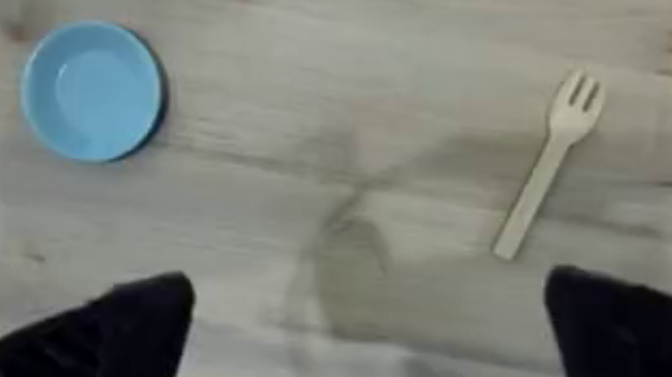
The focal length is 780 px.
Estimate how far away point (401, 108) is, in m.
0.44
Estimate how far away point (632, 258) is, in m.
0.45
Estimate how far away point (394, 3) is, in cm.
44.1
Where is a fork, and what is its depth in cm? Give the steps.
Location: (546, 166)
Edges: (508, 259), (590, 75)
Apparent span = √((590 - 508)² + (259 - 75)²) = 201 px
Physical span ≈ 11.3 cm
Distance from the camera = focal length · physical span / apparent span = 780 · 11.3 / 201 = 43.9 cm
